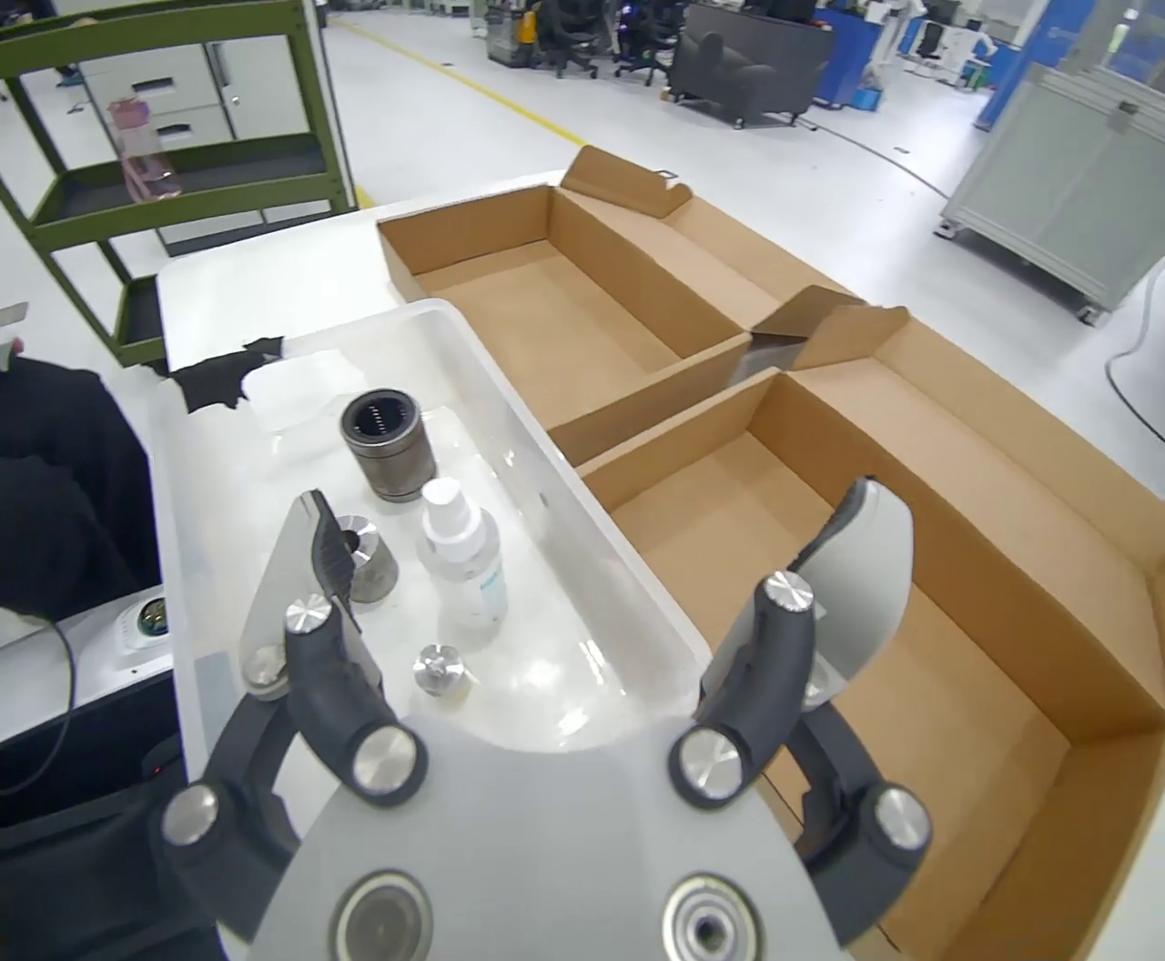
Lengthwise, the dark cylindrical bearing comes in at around 7.9 cm.
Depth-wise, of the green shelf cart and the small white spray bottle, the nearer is the small white spray bottle.
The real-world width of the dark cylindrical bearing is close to 4.8 cm.
